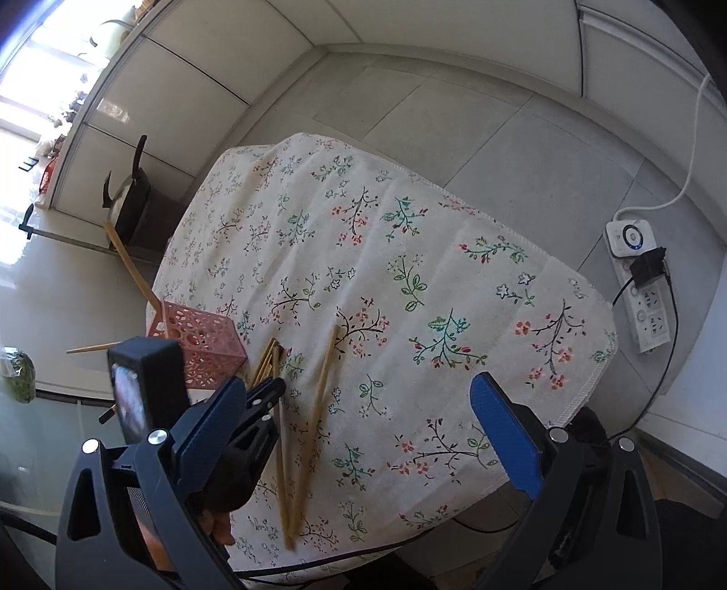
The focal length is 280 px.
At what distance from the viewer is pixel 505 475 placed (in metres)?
0.147

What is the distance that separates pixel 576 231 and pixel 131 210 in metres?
1.226

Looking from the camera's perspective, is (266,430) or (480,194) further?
(480,194)

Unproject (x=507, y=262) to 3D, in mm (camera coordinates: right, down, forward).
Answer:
(106, -27, 180)

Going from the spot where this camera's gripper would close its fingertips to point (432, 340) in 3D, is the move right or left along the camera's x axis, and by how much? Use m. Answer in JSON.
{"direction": "right", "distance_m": 0.053}

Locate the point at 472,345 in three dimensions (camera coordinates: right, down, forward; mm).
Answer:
(79, 31, 182)

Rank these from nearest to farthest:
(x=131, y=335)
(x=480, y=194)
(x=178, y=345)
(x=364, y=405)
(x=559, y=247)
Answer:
(x=178, y=345) → (x=364, y=405) → (x=559, y=247) → (x=480, y=194) → (x=131, y=335)

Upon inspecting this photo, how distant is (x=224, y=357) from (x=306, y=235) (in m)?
0.162

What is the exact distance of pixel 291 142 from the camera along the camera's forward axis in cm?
36.1

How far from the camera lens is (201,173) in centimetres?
103.6

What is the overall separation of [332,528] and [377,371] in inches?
6.58

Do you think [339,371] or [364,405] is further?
[339,371]

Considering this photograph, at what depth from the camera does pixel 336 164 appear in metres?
0.291

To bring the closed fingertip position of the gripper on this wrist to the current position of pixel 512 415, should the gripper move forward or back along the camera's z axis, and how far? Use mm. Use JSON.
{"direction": "back", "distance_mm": 52}

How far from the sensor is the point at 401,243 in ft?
0.742

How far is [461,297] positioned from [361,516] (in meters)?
0.204

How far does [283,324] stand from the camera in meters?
0.280

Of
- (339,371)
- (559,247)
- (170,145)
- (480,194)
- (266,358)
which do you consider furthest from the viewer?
(170,145)

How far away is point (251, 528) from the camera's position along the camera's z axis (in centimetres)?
25.1

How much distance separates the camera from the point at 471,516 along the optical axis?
0.358 meters

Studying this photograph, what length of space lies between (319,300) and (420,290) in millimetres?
98

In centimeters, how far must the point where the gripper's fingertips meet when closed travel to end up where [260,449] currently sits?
9.7

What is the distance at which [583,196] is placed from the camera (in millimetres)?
358

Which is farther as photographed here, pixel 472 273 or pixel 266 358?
pixel 266 358

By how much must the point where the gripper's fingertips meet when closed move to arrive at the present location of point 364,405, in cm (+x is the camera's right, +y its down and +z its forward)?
(0.3, 4.9, 8.8)

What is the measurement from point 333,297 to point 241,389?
15.3 centimetres

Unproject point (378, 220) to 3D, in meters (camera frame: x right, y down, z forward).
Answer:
(0.018, -0.072, 0.245)
